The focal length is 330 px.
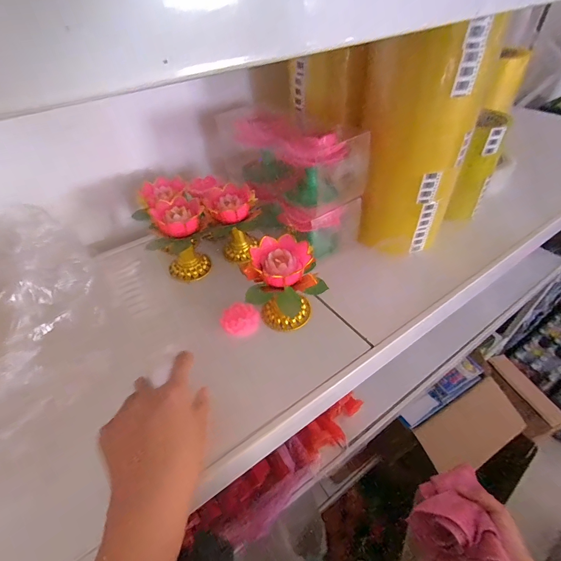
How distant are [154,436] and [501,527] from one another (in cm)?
45.7

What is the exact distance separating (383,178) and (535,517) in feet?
5.122

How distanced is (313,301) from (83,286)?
262mm

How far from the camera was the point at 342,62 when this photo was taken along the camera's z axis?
16.57 inches

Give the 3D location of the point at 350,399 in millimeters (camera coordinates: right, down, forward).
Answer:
(144, 244, 667)

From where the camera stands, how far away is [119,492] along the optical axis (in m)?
0.224

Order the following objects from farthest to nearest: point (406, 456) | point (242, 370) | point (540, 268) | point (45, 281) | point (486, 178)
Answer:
point (540, 268), point (406, 456), point (486, 178), point (242, 370), point (45, 281)

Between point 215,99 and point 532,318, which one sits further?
point 532,318

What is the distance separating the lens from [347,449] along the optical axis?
2.068 feet

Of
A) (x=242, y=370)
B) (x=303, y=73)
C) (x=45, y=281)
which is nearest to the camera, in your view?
(x=45, y=281)

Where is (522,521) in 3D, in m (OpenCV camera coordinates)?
(0.948, 0.942, 1.267)

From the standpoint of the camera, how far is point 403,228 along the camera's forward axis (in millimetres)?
487

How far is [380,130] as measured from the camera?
17.36 inches

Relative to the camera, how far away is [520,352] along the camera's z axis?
1.273m

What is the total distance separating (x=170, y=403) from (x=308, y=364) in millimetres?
214

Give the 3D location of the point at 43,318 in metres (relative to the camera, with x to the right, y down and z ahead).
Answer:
(-0.221, 0.036, 0.308)

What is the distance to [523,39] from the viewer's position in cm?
75.7

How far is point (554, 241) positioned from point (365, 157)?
0.900 meters

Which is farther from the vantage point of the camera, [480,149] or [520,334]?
[520,334]

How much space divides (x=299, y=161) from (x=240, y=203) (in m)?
0.101

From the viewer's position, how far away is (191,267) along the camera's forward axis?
0.492 m

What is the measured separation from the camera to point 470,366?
86.6 centimetres

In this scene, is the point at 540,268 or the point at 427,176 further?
the point at 540,268
